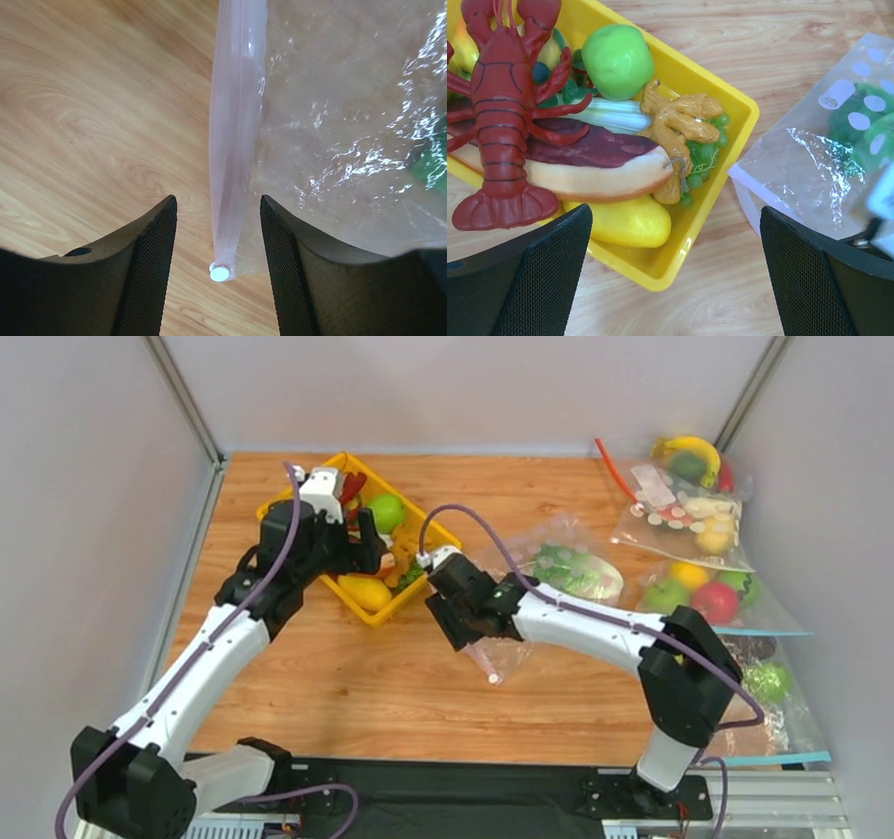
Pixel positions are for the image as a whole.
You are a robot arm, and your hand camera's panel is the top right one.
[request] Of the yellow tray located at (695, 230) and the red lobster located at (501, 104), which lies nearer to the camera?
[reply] Pretty sure it's the red lobster.
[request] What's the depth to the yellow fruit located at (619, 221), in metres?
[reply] Roughly 0.297 metres.
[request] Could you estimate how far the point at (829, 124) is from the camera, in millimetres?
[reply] It's roughly 354 millimetres from the lens.
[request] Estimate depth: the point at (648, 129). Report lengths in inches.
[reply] Somewhere near 12.6 inches.
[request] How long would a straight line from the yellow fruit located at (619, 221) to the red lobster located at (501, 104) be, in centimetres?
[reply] Looks like 14.8 centimetres.
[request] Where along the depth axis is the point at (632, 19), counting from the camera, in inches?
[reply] Roughly 16.6 inches.
